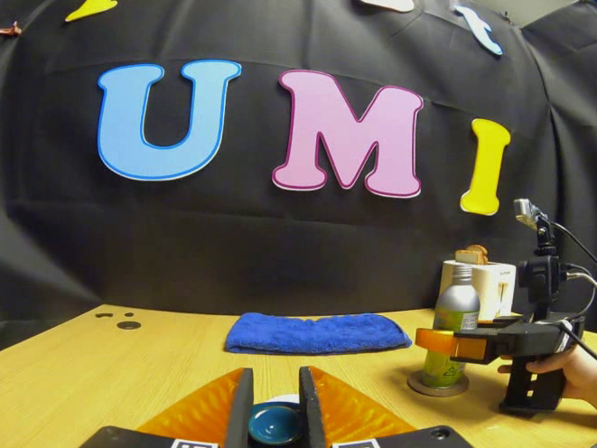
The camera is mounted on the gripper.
the wooden table at (79, 377) observed depth:
25.8 centimeters
the folded blue towel at (318, 332) observed depth:
51.8 centimeters
the coaster at (438, 387) depth:
29.9 centimeters
measured depth of the bottle at (458, 308):
30.0 centimeters
closest between point (276, 37) and the dark teal teacup lid at (275, 430):
the dark teal teacup lid at (275, 430)
depth to point (199, 64):
54.2 centimeters
